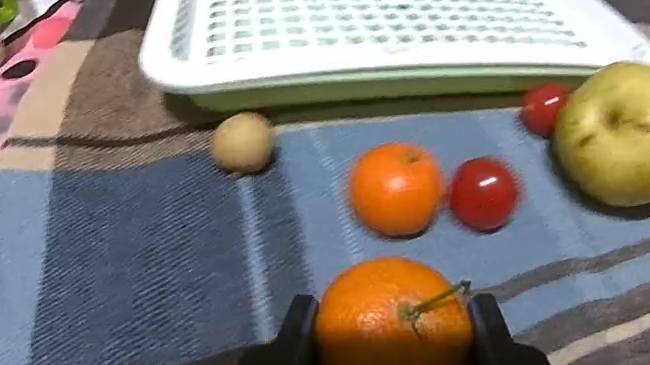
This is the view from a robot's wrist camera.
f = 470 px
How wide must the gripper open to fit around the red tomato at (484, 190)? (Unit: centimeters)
2.7 cm
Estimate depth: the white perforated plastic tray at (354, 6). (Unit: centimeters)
30.0 cm
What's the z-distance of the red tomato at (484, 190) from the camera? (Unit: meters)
0.180 m
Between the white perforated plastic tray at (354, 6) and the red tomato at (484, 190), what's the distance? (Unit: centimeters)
18.3 cm
